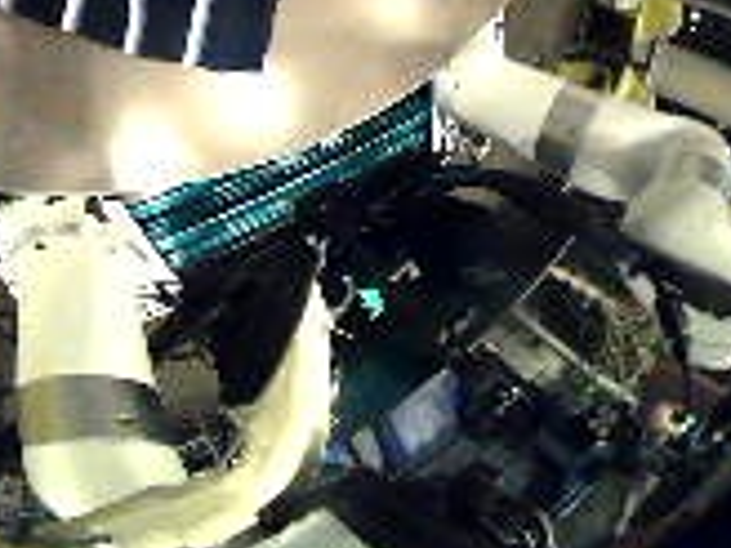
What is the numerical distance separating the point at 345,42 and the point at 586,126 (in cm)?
24.5

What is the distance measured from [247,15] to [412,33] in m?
0.133

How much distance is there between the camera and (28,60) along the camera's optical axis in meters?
0.080

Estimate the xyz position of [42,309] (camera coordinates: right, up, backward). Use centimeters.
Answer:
(-20.2, -5.8, -18.5)

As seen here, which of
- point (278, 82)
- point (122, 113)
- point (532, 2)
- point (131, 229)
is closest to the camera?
point (122, 113)

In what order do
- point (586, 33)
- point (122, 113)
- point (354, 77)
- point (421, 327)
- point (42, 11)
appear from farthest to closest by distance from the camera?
point (586, 33) → point (421, 327) → point (354, 77) → point (122, 113) → point (42, 11)

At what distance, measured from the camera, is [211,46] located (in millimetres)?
111

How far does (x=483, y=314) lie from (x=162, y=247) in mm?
285

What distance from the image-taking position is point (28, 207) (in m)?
0.173

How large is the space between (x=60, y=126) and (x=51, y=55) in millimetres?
37

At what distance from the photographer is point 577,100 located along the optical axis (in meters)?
0.282

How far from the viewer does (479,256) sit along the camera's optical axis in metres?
0.382

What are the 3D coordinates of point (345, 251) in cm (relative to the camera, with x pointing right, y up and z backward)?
(-1.9, 2.1, -34.5)

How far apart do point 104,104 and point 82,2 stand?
0.174 ft

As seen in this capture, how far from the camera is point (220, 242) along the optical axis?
32.1 cm

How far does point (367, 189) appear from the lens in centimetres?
39.5

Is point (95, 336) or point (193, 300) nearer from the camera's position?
point (95, 336)

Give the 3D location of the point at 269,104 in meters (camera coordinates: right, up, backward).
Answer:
(-0.053, 0.091, -0.170)

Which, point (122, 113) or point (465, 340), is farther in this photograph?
point (465, 340)

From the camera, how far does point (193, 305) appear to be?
1.174 feet

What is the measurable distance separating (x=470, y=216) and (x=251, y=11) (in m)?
0.377

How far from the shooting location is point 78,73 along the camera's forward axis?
0.098 meters

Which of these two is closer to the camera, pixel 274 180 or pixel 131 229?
pixel 131 229
